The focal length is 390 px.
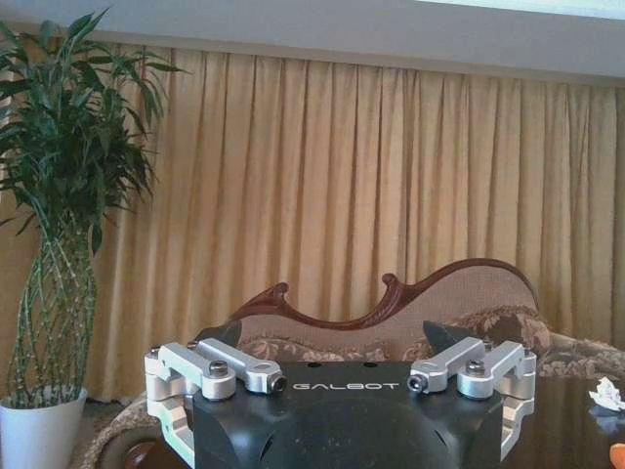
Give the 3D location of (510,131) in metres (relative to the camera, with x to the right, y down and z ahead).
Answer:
(1.355, -0.746, 2.645)

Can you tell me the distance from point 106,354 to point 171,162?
1252mm

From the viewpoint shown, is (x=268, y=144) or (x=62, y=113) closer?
(x=62, y=113)

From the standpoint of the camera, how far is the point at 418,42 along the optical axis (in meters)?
2.161

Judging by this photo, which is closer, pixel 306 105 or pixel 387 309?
pixel 387 309

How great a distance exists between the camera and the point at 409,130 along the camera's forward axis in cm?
257.3

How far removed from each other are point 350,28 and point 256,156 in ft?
3.064

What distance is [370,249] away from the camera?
2.489m

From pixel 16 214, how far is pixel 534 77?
11.377 ft

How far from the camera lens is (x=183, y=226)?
2.450 m

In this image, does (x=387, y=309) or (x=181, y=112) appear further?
(x=181, y=112)

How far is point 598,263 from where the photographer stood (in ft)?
8.654

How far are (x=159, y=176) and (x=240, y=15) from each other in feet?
3.495

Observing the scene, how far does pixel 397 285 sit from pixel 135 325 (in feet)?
5.332

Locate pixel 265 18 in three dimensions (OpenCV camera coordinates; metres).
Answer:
(-0.258, -1.168, 2.021)

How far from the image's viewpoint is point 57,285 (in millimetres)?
1768

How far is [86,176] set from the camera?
1.720m

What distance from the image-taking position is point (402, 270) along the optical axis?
2.521 metres

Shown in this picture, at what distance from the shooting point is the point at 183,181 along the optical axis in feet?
8.055

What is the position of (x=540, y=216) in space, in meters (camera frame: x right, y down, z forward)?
(1.550, -0.158, 2.621)

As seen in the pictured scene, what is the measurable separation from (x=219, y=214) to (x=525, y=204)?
2066 millimetres
